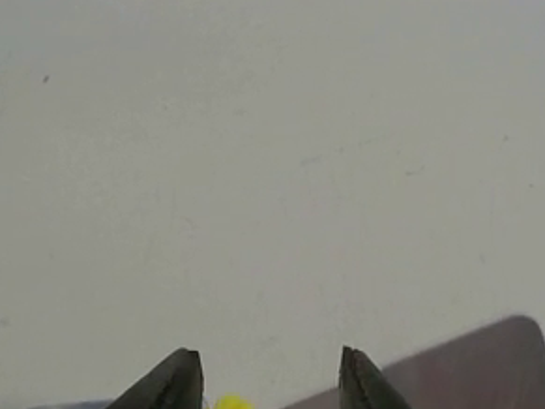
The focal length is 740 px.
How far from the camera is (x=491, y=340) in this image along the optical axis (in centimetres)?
21.5

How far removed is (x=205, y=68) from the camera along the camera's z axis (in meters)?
0.51

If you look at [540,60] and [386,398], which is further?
[540,60]

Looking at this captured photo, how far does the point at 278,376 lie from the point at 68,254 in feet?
0.50

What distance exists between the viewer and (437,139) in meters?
0.43

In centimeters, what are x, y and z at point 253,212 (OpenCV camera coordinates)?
(-1.0, 0.6, 42.4)

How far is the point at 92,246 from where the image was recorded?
43.0 cm

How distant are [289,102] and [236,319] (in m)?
0.16

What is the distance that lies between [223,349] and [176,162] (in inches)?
5.45

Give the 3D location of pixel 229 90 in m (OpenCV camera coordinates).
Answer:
(-0.028, -0.073, 0.494)

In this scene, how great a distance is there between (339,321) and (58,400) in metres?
0.15

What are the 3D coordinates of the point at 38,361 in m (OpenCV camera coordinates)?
(-0.124, 0.083, 0.386)

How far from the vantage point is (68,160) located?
1.575ft

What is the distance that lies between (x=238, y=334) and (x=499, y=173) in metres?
0.17

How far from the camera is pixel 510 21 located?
48.7cm

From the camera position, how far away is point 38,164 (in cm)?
48.3

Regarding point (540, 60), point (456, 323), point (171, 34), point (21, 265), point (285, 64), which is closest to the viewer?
point (456, 323)

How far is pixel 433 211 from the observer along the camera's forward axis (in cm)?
40.1

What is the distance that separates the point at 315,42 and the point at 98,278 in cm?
21.8

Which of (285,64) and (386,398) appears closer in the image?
(386,398)

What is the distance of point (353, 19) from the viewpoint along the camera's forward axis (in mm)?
517

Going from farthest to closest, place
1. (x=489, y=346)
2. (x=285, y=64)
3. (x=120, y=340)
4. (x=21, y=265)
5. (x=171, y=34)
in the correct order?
(x=171, y=34)
(x=285, y=64)
(x=21, y=265)
(x=120, y=340)
(x=489, y=346)

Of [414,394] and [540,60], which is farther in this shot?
[540,60]
